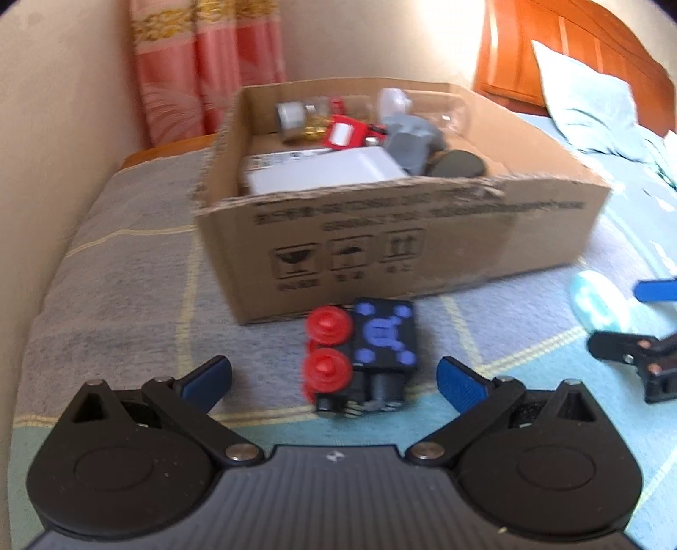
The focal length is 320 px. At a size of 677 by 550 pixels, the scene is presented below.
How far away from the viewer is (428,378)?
14.7 centimetres

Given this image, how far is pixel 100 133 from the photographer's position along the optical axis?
10.80 inches

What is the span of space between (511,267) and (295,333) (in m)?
0.14

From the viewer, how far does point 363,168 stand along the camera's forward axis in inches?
6.54

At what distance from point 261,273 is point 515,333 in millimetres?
146

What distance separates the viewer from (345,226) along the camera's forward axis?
12.8 centimetres

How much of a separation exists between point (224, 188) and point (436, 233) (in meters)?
0.11

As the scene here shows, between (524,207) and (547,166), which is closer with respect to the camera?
(524,207)

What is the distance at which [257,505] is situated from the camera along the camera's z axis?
1.72 inches

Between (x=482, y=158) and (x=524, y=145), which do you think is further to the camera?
(x=482, y=158)

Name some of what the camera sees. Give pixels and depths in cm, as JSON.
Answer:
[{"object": "cardboard box", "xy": [402, 237], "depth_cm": 13.9}, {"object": "black toy block", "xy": [359, 358], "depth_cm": 12.2}, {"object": "grey blanket", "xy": [126, 271], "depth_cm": 18.7}]

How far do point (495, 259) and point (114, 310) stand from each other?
235 mm

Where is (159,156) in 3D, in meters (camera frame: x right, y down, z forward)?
(-0.212, -0.154, 0.315)

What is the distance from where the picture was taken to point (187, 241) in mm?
209

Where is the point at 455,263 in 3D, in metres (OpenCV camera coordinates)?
(0.065, -0.011, 0.162)

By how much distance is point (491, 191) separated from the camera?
0.417ft

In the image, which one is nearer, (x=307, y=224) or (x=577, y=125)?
(x=307, y=224)

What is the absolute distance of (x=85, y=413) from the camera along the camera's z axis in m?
0.07
